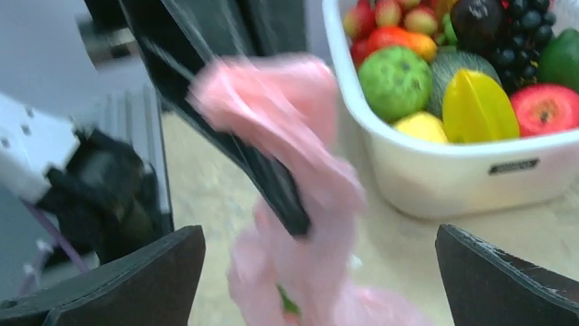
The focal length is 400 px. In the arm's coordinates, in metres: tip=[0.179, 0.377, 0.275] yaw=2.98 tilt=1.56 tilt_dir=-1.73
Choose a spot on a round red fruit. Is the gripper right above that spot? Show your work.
Round red fruit: at (550, 108)
Where the gripper would land: (318, 238)
Gap right in the image ~ 0.199 m
Gap up in the image ~ 0.202 m
Image right, in the arm's axes = (cos(yaw), sin(yaw)) = (cos(2.98), sin(2.98)) = (-0.987, 0.161)
Image up, in the arm's axes = (-sin(yaw), cos(yaw)) = (-0.161, -0.987)
Move = gap right * image right + gap up * image up = 0.199 * (-0.987, 0.161) + 0.202 * (-0.161, -0.987) = (-0.229, -0.167) m
Target = tip + move = (0.179, 0.377) + (-0.229, -0.167) = (-0.050, 0.210) m
Distance to move = sqrt((-0.229)**2 + (-0.167)**2) = 0.283 m
Lined up (within 0.02 m)? 0.283 >= 0.02, so no
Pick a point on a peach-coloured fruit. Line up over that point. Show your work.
Peach-coloured fruit: at (388, 8)
Where the gripper would land: (318, 238)
Gap right in the image ~ 0.071 m
Gap up in the image ~ 0.367 m
Image right, in the arm's axes = (cos(yaw), sin(yaw)) = (cos(2.98), sin(2.98)) = (-0.987, 0.161)
Image up, in the arm's axes = (-sin(yaw), cos(yaw)) = (-0.161, -0.987)
Move = gap right * image right + gap up * image up = 0.071 * (-0.987, 0.161) + 0.367 * (-0.161, -0.987) = (-0.129, -0.351) m
Target = tip + move = (0.179, 0.377) + (-0.129, -0.351) = (0.050, 0.026) m
Distance to move = sqrt((-0.129)**2 + (-0.351)**2) = 0.374 m
Lined up already (within 0.02 m)? 0.374 >= 0.02, so no
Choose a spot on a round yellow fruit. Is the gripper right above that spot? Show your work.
Round yellow fruit: at (420, 125)
Where the gripper would land: (318, 238)
Gap right in the image ~ 0.084 m
Gap up in the image ~ 0.207 m
Image right, in the arm's axes = (cos(yaw), sin(yaw)) = (cos(2.98), sin(2.98)) = (-0.987, 0.161)
Image up, in the arm's axes = (-sin(yaw), cos(yaw)) = (-0.161, -0.987)
Move = gap right * image right + gap up * image up = 0.084 * (-0.987, 0.161) + 0.207 * (-0.161, -0.987) = (-0.116, -0.191) m
Target = tip + move = (0.179, 0.377) + (-0.116, -0.191) = (0.063, 0.186) m
Distance to move = sqrt((-0.116)**2 + (-0.191)**2) = 0.223 m
Lined up (within 0.02 m)? 0.223 >= 0.02, so no
